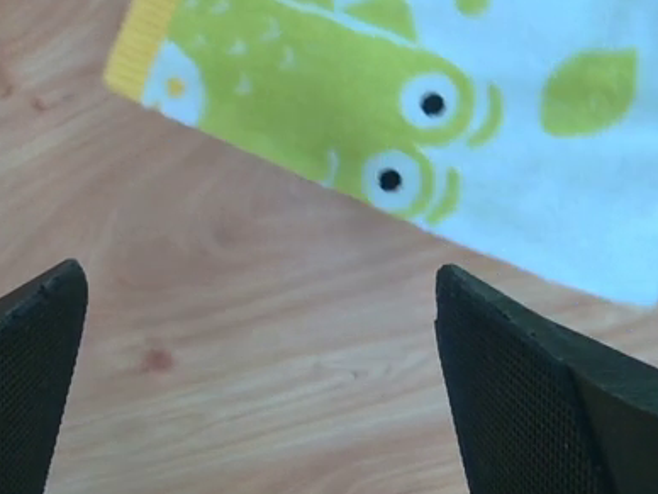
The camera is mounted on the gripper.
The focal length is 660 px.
Quick one: depth of the point at column 548, row 78, in cm? Number only.
Answer: 25.8
If I'm looking through this camera, how far away is the point at column 163, row 126, in cm? Number only.
Answer: 30.4
Can you tell how far the point at column 648, row 182 is from the camera, in cm? Number only.
Answer: 25.7
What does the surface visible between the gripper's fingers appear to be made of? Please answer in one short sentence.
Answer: The surface appears to be made of wood or a wood-effect material.
Tell me the distance from the camera to the yellow-green towel located at column 438, row 124. Answer in cm. Number only.
Answer: 26.8
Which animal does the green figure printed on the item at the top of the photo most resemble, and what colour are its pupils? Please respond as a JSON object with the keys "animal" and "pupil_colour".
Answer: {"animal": "crocodile", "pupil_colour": "black"}
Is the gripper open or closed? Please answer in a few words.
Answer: The gripper is open.
